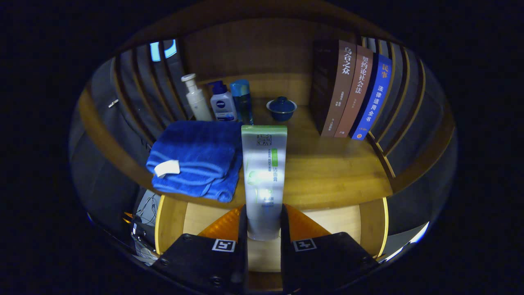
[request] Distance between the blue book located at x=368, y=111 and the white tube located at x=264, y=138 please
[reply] 26.9 centimeters
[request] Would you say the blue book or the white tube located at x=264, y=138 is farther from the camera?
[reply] the blue book
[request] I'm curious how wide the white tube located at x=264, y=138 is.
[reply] 3.3 centimeters
